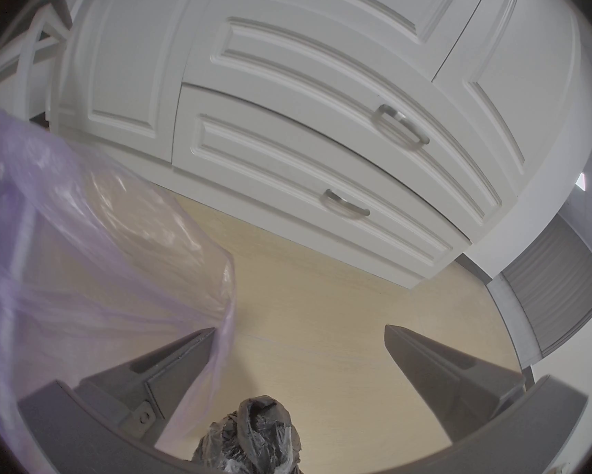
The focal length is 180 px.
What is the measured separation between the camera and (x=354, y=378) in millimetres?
270

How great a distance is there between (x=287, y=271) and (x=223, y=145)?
0.974ft

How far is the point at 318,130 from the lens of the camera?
278 mm

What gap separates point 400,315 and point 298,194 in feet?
1.443

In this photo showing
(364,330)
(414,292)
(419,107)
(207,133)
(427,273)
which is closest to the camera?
(419,107)

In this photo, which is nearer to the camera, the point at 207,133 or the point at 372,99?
the point at 372,99

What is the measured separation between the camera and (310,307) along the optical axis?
0.351 metres

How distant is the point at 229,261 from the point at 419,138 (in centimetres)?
42.7

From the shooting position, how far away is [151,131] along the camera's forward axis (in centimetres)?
29.4

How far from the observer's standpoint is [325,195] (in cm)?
36.1

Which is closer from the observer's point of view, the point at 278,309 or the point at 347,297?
the point at 278,309

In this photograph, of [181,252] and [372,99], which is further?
[181,252]

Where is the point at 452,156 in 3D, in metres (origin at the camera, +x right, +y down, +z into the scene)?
(0.303, -0.159, 0.257)

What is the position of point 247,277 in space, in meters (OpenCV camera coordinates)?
(-0.096, 0.080, 0.340)

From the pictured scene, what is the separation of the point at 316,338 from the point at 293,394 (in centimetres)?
10.9

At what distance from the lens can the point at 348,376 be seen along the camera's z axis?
269 millimetres

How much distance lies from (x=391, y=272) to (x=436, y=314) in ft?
0.983

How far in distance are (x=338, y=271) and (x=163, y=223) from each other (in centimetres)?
43.7

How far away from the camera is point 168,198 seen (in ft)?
1.261

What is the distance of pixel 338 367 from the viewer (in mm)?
277

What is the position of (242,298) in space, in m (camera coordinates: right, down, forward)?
(-0.097, 0.111, 0.304)

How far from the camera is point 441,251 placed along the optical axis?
0.416 m

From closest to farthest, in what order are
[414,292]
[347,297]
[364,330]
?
[364,330], [347,297], [414,292]
